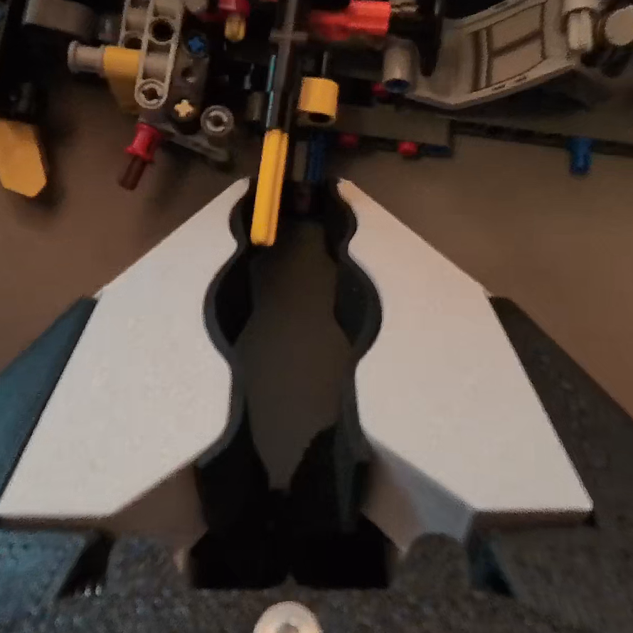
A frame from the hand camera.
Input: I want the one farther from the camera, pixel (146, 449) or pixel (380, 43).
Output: pixel (380, 43)
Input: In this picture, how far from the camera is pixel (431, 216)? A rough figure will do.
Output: 0.16 metres
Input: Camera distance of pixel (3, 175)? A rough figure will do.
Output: 0.14 metres
